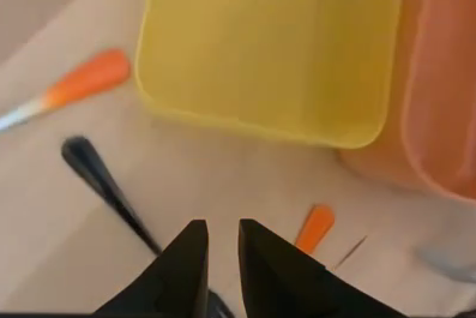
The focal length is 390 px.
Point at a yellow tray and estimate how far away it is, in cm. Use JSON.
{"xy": [265, 61], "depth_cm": 25.0}
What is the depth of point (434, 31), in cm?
27.7
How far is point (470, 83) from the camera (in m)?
0.285
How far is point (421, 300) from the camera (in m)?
0.280
